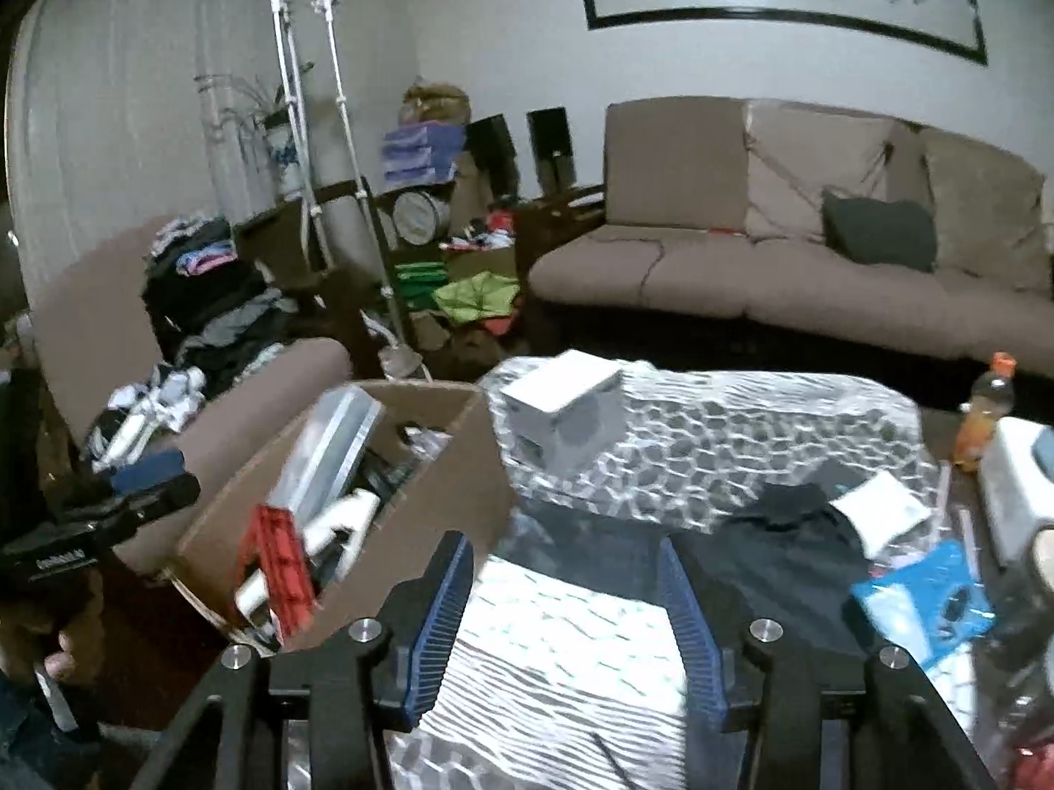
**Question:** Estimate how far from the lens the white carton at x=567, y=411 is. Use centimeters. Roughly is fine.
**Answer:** About 47 centimeters.

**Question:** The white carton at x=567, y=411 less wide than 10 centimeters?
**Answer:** No.

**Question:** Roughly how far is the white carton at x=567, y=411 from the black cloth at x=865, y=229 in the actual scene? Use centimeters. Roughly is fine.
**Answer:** About 118 centimeters apart.

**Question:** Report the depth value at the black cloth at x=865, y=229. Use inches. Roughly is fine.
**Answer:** Maybe 40 inches.

